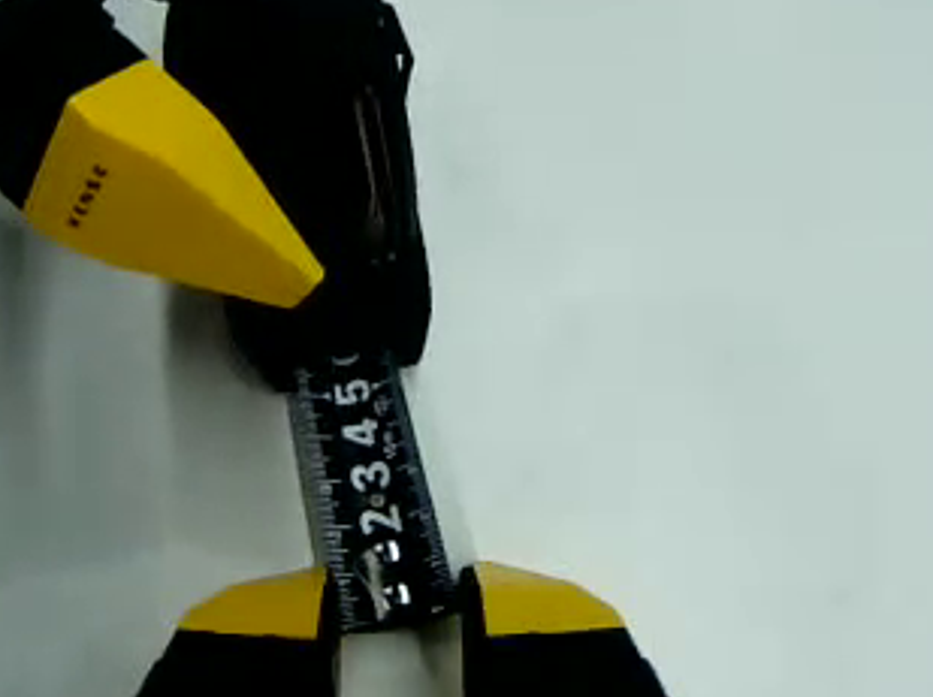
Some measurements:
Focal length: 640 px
sensor-to-tape measure distance: 0.13 meters
